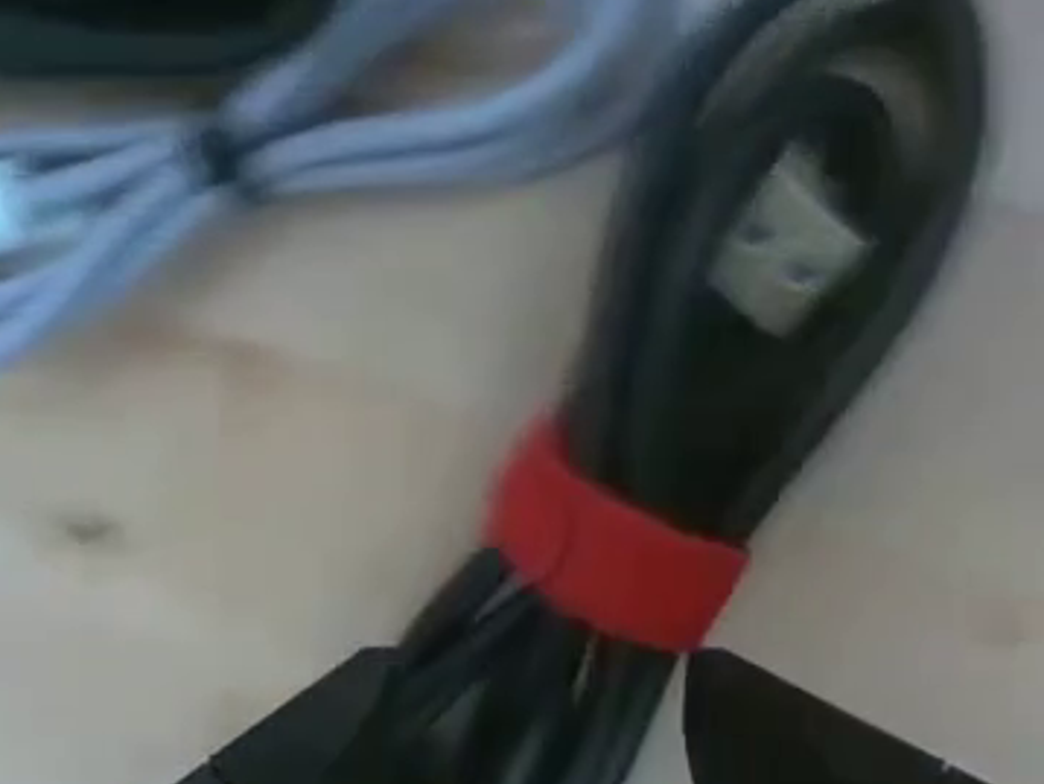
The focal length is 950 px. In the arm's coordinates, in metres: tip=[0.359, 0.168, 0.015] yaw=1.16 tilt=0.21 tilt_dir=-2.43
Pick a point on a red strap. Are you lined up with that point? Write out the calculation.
Red strap: at (538, 528)
Spot straight below the gripper: (552, 656)
Gap right in the image: about -0.002 m
Gap up in the image: about 0.017 m
Image right, in the arm's axes = (cos(yaw), sin(yaw)) = (cos(1.16), sin(1.16)) = (0.399, 0.917)
Image up, in the arm's axes = (-sin(yaw), cos(yaw)) = (-0.917, 0.399)
Move = gap right * image right + gap up * image up = -0.002 * (0.399, 0.917) + 0.017 * (-0.917, 0.399) = (-0.016, 0.005) m
Target = tip + move = (0.359, 0.168) + (-0.016, 0.005) = (0.343, 0.173) m
Distance to move = sqrt((-0.016)^2 + 0.005^2) = 0.017 m
Lined up (within 0.02 m)? 0.017 < 0.02, so yes
